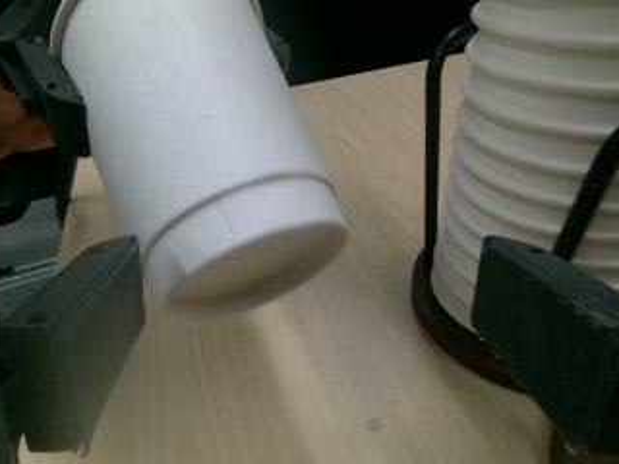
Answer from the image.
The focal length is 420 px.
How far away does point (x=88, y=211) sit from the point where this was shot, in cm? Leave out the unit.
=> 32.6
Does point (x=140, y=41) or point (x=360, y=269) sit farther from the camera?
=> point (x=360, y=269)
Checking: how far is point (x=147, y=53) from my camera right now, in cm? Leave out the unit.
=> 10.7
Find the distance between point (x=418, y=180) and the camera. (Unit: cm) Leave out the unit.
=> 32.6
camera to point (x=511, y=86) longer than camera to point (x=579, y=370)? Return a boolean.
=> True
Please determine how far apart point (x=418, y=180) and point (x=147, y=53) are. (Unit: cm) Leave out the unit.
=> 25.2
